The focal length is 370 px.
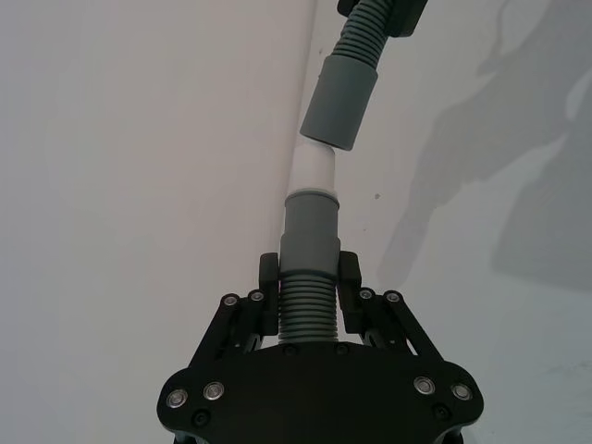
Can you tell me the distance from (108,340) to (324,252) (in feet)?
0.957

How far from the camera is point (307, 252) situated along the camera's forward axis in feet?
0.465

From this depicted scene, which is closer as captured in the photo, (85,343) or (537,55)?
(537,55)

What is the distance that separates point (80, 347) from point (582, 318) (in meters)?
0.373

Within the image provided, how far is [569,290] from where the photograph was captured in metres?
0.142

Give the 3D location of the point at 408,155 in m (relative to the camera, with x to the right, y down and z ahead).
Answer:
(0.075, -0.045, 0.239)

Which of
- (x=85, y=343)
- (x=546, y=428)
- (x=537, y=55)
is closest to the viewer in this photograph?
(x=546, y=428)

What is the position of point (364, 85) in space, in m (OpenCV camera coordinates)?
(0.030, -0.059, 0.155)

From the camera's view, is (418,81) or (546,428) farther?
(418,81)

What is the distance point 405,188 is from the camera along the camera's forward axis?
0.757 ft

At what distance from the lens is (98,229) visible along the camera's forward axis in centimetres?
36.1

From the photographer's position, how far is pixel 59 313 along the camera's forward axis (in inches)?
13.18

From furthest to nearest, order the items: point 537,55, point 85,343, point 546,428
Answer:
point 85,343, point 537,55, point 546,428

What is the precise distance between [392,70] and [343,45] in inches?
6.06

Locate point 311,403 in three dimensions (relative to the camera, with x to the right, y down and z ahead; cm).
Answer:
(0.4, 4.5, 9.0)

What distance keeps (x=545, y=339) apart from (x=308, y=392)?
0.107 meters

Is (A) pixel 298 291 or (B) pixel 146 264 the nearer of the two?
(A) pixel 298 291

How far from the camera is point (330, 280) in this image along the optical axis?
0.140 metres

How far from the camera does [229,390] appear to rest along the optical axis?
0.093 meters

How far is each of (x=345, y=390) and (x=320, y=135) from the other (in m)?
0.102

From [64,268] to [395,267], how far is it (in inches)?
12.14

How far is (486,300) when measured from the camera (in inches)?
6.51

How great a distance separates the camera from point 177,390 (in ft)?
0.302
